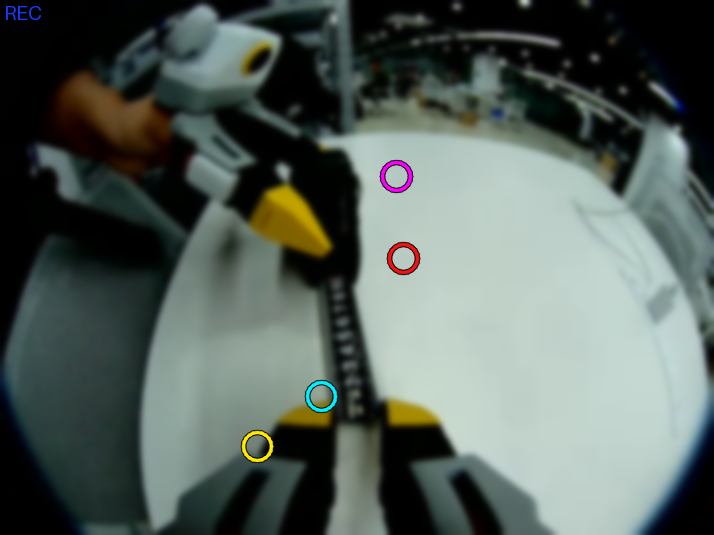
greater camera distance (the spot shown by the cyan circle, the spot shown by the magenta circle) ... spot shown by the magenta circle
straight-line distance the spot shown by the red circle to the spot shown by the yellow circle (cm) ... 17.7
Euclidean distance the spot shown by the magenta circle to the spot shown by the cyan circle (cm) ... 27.3
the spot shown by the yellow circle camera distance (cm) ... 10.7
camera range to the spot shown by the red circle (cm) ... 19.5
